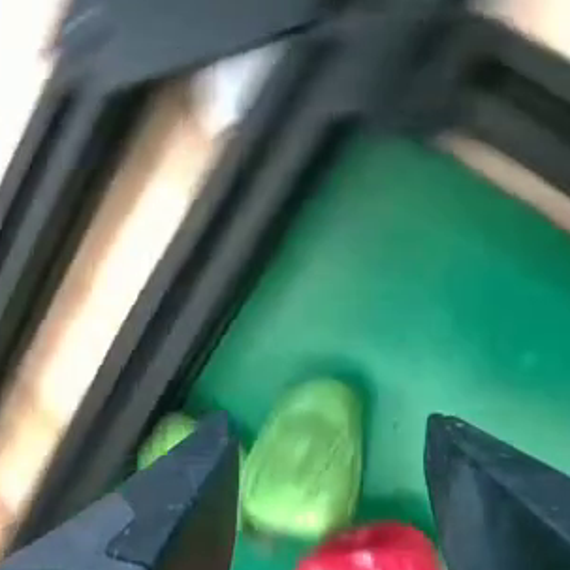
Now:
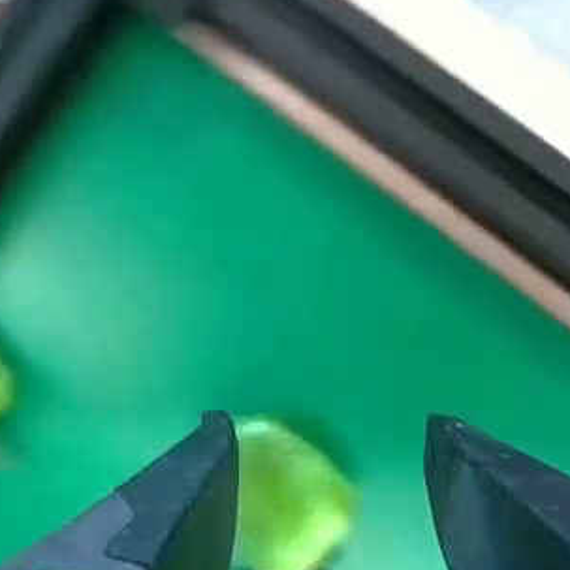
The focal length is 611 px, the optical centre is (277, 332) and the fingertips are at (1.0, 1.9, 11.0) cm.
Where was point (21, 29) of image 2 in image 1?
[261, 155]
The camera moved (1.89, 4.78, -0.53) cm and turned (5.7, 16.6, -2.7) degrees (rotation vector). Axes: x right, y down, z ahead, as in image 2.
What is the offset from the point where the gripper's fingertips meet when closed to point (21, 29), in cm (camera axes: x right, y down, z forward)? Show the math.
In image 1: (261, 155)
Lens distortion: small
With the camera's turn undone = (261, 155) rotated by (-5.7, -16.6, 2.7) degrees = (87, 208)
Disparity in y = 208 - 29 = 179 px
Pixels from centre = 208 - 332 = -124 px
Depth = (focal length * move down - pixels from centre * move ahead) / disparity = (611 * 4.78 - (-124) * (-0.53)) / 179 = (2920.58 - 65.72) / 179 = 2854.86 / 179 = 15.9 cm
Right of the camera = (x - centre x) * depth / focal length = (21 - 277) * 15.9 / 611 = -6.7 cm
Down from the camera = (y - centre y) * depth / focal length = (29 - 332) * 15.9 / 611 = -7.9 cm
From the fingertips = (right, down, depth) - fingertips = (-6.7, -7.9, 15.9) - (1.0, 1.9, 11.0) = (-7.7, -9.8, 4.9) cm
Would the fingertips close on that exact spot? no
